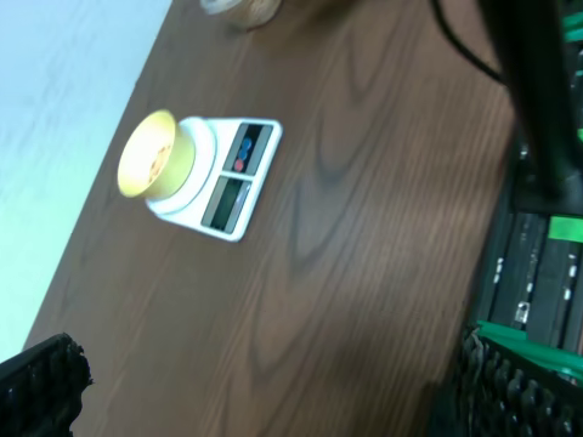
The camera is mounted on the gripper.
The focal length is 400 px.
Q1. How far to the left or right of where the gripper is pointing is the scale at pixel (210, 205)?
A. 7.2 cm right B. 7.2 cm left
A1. B. 7.2 cm left

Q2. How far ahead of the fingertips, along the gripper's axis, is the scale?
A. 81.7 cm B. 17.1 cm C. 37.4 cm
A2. C. 37.4 cm

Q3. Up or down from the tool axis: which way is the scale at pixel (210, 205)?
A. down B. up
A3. A. down

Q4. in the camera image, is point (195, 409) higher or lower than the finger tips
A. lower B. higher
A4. A. lower

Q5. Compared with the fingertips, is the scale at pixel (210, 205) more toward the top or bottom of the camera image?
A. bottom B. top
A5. B. top

